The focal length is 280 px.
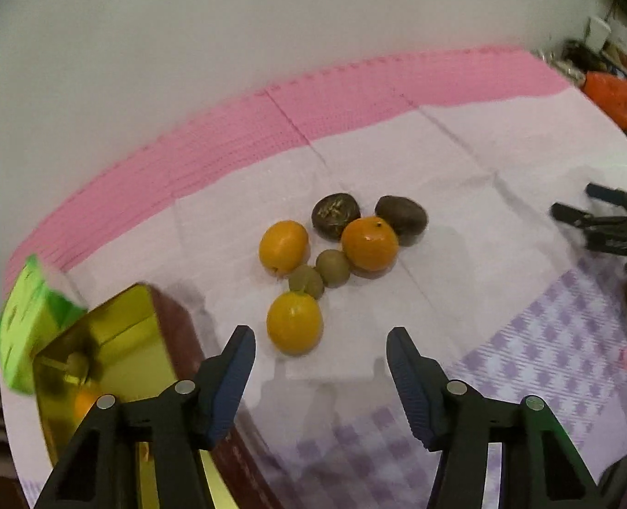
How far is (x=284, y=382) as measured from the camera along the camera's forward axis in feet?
0.590

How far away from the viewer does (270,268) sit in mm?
205

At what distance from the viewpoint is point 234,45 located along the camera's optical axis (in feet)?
0.923

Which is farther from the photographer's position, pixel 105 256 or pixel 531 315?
pixel 105 256

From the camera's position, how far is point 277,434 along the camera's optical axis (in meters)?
0.161

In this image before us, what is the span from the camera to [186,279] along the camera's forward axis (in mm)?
227

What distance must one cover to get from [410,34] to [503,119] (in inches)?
8.35

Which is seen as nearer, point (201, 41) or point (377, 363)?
point (377, 363)

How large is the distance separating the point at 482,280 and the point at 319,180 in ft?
0.559

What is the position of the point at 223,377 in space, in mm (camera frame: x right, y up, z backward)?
(-29, -39, -81)

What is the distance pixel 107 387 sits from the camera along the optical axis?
7.27 inches

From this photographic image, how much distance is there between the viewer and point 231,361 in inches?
3.56

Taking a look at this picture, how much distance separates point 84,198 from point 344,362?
410 mm

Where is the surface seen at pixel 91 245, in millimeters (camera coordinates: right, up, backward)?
(-269, 12, -265)

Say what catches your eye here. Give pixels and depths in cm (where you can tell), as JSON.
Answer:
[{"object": "gold tin", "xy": [102, 351], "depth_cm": 20.1}, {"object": "green carton", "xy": [26, 315]}]

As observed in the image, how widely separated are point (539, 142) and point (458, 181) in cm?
18.6

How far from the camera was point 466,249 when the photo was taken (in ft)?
0.698

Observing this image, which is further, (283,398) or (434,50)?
(434,50)
